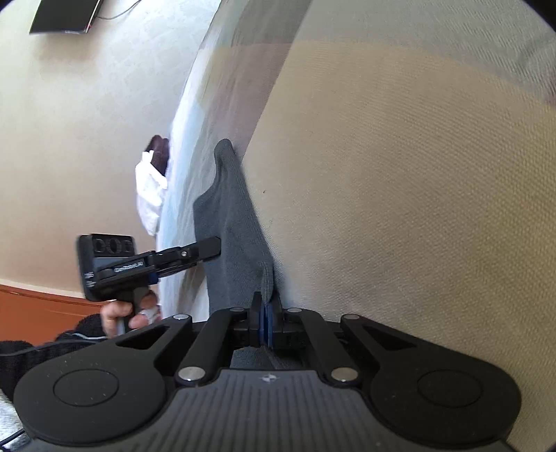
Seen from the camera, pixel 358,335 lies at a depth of 0.074 m.
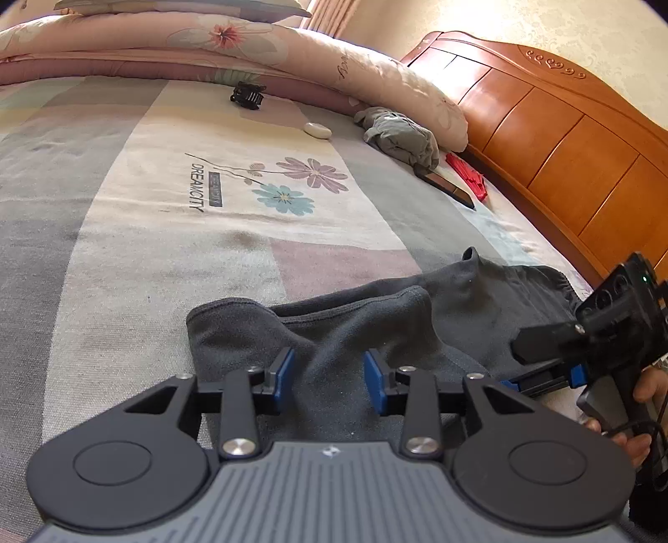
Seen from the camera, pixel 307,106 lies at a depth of 0.752 m.
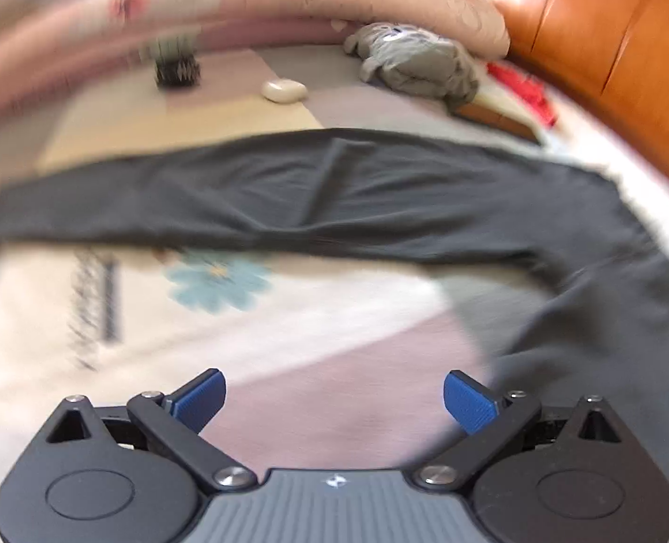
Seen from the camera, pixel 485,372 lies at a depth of 0.197 m.
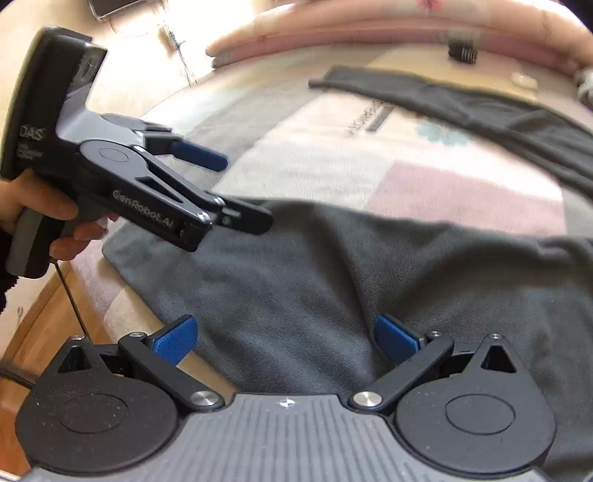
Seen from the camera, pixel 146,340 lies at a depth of 0.091 m.
